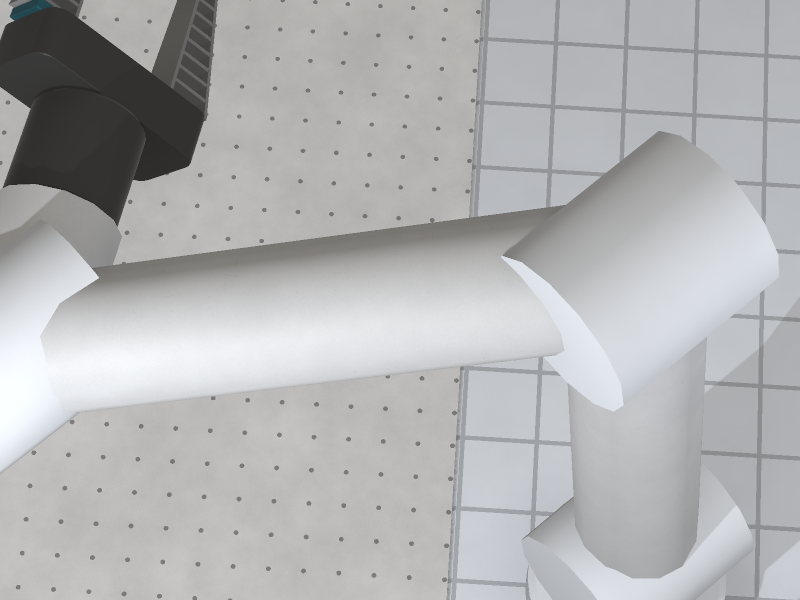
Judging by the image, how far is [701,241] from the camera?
1.195 m

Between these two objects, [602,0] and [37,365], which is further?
[602,0]

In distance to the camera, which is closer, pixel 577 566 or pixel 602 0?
pixel 577 566

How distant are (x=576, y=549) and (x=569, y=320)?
0.996ft

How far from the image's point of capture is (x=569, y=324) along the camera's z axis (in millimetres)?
1197

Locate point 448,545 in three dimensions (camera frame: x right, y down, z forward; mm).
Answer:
(39, 196, 2259)

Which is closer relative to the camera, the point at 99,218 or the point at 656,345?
the point at 656,345

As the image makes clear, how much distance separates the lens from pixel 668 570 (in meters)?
1.471

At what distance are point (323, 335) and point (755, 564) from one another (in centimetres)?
46.4

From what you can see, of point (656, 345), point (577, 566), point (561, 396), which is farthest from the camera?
point (561, 396)

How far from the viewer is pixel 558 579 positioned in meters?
1.503

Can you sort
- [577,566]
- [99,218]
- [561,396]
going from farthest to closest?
[561,396] > [577,566] > [99,218]

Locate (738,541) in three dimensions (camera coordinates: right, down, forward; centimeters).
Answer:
(17.8, 12.7, 149.4)

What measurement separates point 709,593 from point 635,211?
0.427 metres

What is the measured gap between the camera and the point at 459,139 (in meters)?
2.388

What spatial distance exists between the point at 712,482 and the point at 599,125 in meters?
0.304

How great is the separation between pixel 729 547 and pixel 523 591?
6.13 inches

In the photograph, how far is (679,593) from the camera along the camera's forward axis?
4.870 feet

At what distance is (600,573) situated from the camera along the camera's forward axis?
1.465 m

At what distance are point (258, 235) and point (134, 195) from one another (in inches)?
4.34

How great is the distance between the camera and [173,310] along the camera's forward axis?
4.096ft

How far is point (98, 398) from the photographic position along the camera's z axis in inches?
50.08

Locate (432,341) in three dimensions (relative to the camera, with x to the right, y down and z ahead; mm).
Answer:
(14, 18, 1227)
